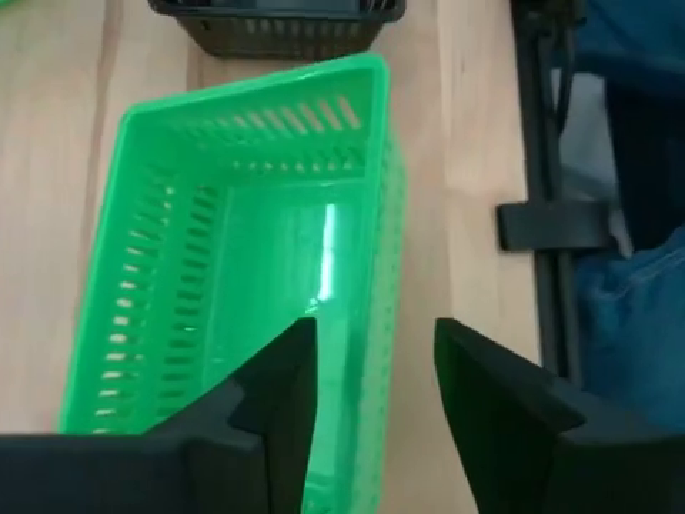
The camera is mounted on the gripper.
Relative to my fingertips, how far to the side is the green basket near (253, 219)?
Left by 4.8 centimetres

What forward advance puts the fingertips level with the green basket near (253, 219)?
11.7 centimetres

